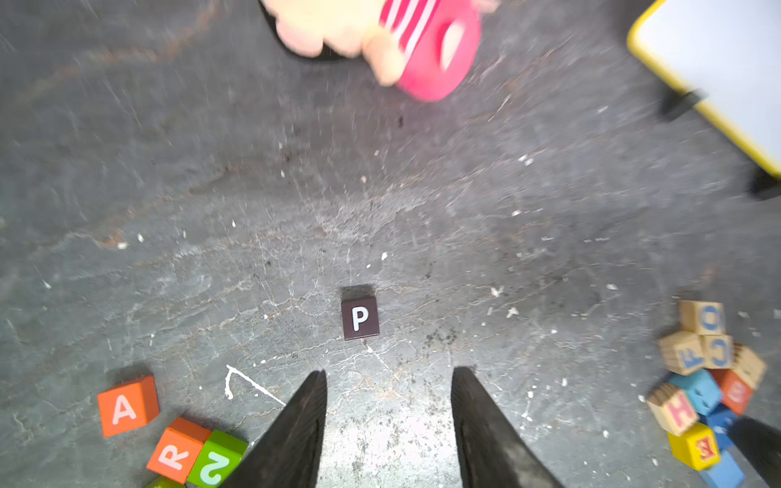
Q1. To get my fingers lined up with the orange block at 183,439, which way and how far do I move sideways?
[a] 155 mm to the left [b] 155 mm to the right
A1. [a]

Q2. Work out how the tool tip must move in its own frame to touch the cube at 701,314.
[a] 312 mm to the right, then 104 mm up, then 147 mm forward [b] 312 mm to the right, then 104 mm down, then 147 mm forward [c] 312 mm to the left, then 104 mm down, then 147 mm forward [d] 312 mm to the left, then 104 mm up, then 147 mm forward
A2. [b]

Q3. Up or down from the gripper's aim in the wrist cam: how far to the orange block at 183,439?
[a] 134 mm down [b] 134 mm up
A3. [a]

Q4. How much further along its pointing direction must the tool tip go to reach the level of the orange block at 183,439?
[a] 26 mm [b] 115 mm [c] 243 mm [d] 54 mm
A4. [d]

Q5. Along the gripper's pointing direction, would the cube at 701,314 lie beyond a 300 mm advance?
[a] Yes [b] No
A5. [b]

